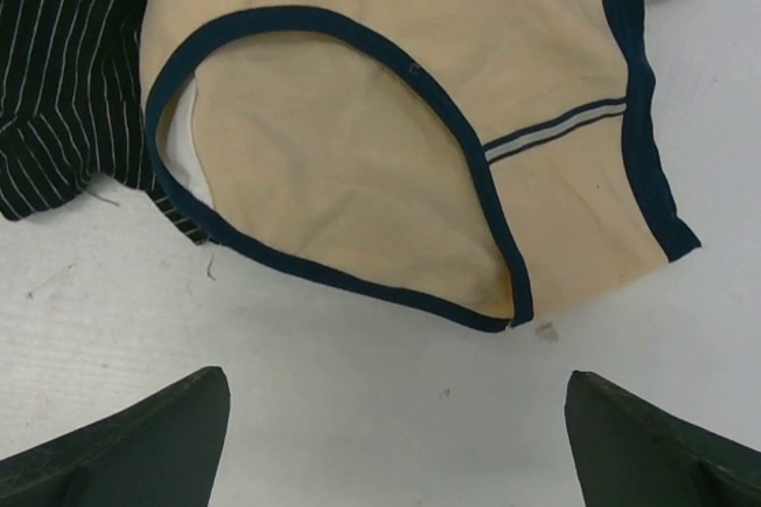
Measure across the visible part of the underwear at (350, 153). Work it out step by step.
True span ≈ 20.0 cm
Opposite edges: (150, 153), (656, 153)
Span in pixels = 656 − 150 = 506 px
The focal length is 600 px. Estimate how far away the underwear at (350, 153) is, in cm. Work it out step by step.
Depth = focal length × true span ÷ span in pixels = 600 × 20.0 ÷ 506 = 23.7 cm
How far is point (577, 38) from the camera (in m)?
0.219
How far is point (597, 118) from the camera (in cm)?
24.0
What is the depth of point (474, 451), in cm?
27.2
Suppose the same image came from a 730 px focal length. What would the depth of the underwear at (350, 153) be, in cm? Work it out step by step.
Depth = focal length × true span ÷ span in pixels = 730 × 20.0 ÷ 506 = 28.9 cm
